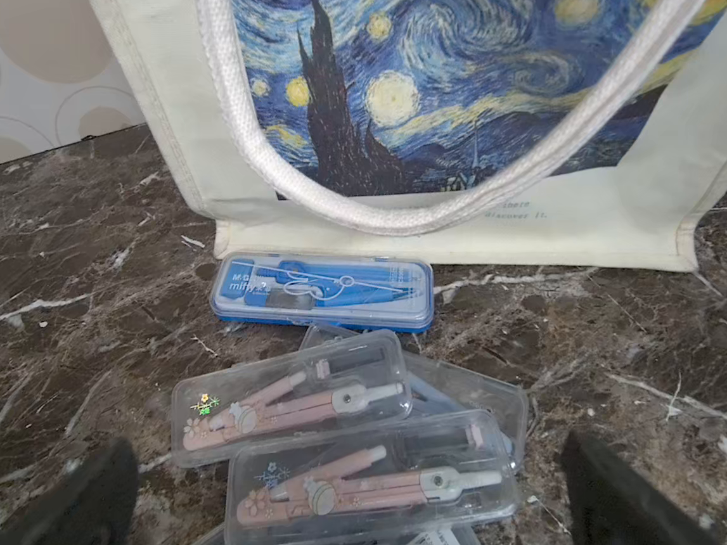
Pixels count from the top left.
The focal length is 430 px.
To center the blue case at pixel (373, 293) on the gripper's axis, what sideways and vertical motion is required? right 17 mm, down 88 mm
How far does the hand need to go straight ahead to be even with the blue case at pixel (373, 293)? 180 mm
